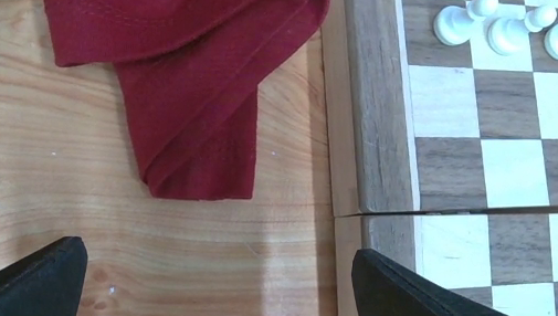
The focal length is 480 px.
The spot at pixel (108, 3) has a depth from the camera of 16.4 centimetres.
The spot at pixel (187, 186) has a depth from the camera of 18.3 centimetres.
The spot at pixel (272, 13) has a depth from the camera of 16.4 centimetres.
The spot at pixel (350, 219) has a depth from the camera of 19.1 centimetres.
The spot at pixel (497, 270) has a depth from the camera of 19.9 centimetres.
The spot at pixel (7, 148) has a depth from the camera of 16.8 centimetres.
